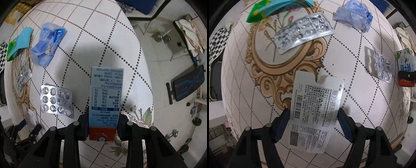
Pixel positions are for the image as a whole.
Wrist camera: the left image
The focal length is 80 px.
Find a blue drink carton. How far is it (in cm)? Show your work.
Position in the image: (105, 95)
Opposite edges: (89, 103), (120, 105)
Span in pixels = √((120 − 89)² + (105 − 103)²) = 31 px
True span ≈ 3.1 cm
Depth = focal length × true span / span in pixels = 80 × 3.1 / 31 = 8.0 cm
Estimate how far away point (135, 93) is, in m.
0.122
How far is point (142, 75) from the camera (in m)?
0.118
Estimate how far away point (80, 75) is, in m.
0.129
